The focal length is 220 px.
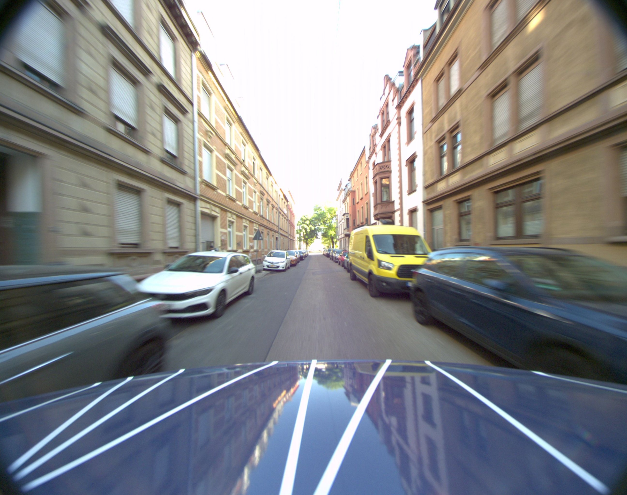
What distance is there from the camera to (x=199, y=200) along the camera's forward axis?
34.8ft

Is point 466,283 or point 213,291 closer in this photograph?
point 466,283

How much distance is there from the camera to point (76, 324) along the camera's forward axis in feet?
6.57

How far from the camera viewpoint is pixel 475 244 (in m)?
8.75

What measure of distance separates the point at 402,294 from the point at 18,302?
635cm

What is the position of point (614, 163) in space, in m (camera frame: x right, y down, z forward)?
(6.38, -1.84, 4.69)

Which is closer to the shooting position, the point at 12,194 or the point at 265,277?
the point at 12,194

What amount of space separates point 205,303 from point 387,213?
626 inches

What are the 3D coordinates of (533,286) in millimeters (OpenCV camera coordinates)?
(2441, 402, 2453)

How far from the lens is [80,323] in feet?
6.25

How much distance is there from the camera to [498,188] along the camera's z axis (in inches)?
298

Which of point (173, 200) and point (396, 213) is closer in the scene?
point (173, 200)

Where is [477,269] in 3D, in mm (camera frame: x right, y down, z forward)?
(2327, 278, 3155)

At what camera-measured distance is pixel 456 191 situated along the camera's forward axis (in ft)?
31.2

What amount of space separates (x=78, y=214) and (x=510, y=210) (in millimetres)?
12482

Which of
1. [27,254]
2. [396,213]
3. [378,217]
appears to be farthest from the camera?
[378,217]

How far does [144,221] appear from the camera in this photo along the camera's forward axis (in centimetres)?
733

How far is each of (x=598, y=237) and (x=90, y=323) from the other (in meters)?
8.98

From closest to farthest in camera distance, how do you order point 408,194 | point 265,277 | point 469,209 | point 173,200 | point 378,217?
point 173,200
point 469,209
point 265,277
point 408,194
point 378,217

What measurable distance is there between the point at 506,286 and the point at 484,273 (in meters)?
0.46

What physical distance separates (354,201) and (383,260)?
3111 cm

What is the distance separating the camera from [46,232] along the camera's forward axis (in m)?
4.64

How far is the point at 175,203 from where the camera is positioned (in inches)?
354
